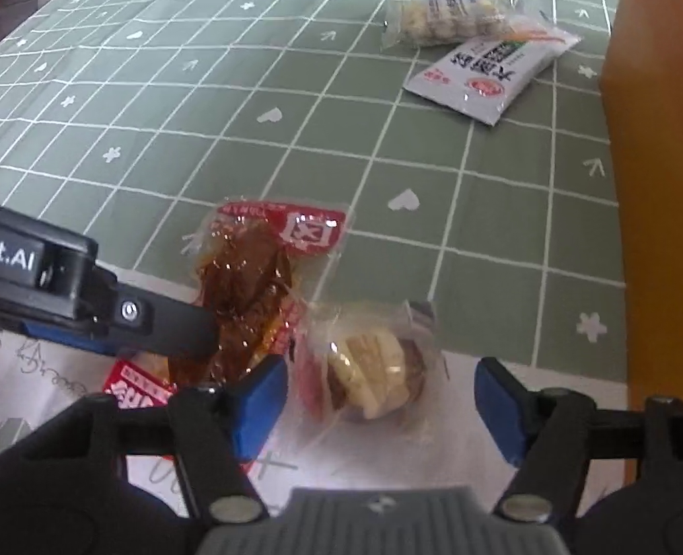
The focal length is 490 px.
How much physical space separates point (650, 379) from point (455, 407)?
0.07 metres

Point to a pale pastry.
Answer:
(366, 365)

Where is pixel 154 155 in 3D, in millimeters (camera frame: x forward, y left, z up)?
(278, 114, 72)

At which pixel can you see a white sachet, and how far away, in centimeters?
(487,67), 27.3 centimeters

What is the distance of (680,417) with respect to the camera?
2.81 inches

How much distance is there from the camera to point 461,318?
198 millimetres

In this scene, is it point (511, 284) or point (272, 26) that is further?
point (272, 26)

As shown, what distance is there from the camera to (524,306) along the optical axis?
0.20 m

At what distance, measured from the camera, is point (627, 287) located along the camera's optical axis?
0.19 m

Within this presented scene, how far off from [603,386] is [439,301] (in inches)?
3.03

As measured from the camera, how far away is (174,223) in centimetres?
24.5

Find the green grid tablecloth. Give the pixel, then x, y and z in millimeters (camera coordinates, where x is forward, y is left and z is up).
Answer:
(190, 88), at (316, 107, 130)

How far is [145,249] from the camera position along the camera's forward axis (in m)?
0.24

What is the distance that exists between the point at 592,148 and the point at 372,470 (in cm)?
20.5

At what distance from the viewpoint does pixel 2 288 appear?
0.09 meters

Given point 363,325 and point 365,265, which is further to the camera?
point 365,265

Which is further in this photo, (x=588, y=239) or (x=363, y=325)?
(x=588, y=239)

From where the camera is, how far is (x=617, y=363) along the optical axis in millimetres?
177

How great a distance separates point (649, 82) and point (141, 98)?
31.9 cm

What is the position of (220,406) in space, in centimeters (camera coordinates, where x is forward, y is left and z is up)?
(9.3, 2.4, -2.5)
